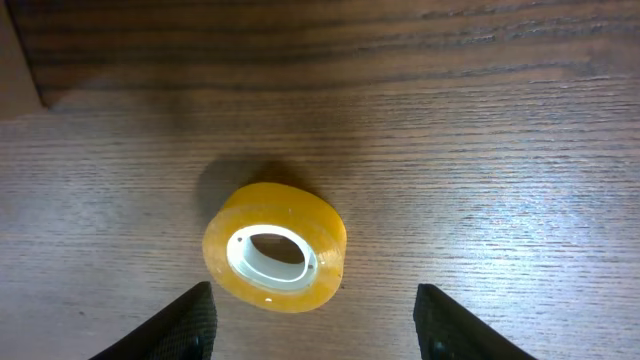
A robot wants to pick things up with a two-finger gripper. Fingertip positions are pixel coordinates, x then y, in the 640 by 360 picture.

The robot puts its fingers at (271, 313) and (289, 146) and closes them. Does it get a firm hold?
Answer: Yes

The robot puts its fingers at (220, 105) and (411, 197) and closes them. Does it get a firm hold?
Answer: No

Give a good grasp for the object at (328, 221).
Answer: [[194, 205], [363, 276]]

